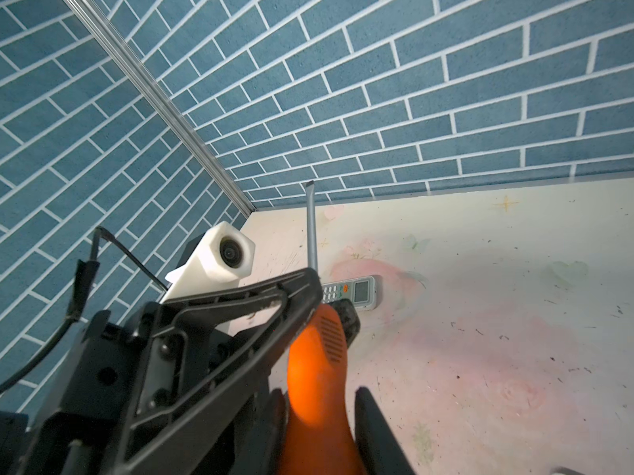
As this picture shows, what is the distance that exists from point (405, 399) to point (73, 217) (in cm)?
68.6

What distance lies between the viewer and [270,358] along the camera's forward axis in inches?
3.62

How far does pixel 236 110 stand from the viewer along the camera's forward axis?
2.033 feet

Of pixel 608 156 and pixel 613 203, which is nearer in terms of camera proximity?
pixel 613 203

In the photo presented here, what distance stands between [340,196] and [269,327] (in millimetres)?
602

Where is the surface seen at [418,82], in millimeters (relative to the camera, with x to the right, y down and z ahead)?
(157, -223, 423)

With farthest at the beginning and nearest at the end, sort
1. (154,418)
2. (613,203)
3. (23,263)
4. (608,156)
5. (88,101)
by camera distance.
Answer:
(88,101) → (23,263) → (608,156) → (613,203) → (154,418)

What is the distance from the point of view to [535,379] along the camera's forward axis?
27.6 cm

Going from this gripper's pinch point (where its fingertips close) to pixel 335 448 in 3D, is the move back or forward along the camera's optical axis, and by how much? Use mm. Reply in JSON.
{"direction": "back", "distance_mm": 28}

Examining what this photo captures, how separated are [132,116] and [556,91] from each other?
804mm

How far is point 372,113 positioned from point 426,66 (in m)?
0.110

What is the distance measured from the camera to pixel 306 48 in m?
0.458

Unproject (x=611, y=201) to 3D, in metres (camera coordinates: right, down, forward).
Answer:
(0.389, -0.045, 0.356)

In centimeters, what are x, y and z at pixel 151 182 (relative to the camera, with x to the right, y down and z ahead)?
(-40.9, -12.6, 67.1)

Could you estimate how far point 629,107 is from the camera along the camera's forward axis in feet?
1.120

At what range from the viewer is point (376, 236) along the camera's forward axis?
51.6 centimetres

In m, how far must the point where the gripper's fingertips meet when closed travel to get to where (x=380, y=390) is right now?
0.291

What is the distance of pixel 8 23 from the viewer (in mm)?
493

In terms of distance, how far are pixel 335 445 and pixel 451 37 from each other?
1.503 ft

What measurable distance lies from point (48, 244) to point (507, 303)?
786 millimetres

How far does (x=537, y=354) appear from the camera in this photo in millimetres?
289

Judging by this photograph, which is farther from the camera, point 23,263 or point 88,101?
point 88,101

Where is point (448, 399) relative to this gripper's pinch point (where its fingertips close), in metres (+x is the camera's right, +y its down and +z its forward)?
(0.151, 0.120, 0.207)

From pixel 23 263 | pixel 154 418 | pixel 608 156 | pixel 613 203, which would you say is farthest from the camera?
pixel 23 263

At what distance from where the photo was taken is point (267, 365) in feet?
0.302

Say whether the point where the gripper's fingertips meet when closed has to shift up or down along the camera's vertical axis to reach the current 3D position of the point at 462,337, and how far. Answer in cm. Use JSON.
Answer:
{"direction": "down", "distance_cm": 6.4}
